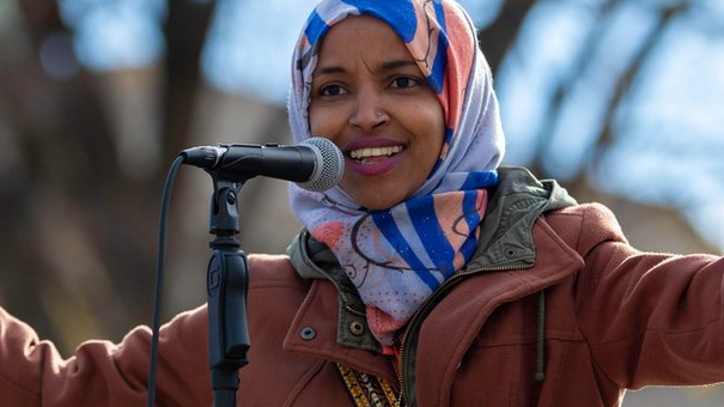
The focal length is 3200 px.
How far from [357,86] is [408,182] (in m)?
0.22

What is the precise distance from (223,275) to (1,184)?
15100 mm

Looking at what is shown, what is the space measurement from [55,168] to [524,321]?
47.3 feet

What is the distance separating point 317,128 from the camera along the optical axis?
629 centimetres

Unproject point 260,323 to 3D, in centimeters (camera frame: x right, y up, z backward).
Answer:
(-20, -24, -643)

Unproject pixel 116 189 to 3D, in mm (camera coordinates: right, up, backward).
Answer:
(-1510, 85, -19677)

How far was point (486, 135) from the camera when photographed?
6494mm

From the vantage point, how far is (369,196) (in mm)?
6251

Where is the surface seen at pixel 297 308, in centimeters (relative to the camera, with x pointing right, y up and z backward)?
(-13, -21, -635)

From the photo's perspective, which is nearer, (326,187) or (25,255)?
(326,187)

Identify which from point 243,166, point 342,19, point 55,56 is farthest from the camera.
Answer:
point 55,56

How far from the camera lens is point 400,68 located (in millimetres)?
6236

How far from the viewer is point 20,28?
19.4 metres

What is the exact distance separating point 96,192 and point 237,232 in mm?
14534

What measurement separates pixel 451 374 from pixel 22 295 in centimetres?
1482

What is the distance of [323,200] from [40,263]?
14.0m

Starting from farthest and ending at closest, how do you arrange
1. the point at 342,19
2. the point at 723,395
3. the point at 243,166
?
the point at 723,395 > the point at 342,19 > the point at 243,166

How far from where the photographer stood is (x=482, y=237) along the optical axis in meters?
6.06

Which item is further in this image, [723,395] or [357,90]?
[723,395]

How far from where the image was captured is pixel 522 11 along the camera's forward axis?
18.7m

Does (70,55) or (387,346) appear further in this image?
(70,55)

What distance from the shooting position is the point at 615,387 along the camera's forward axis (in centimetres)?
589

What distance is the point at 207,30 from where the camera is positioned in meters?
19.2
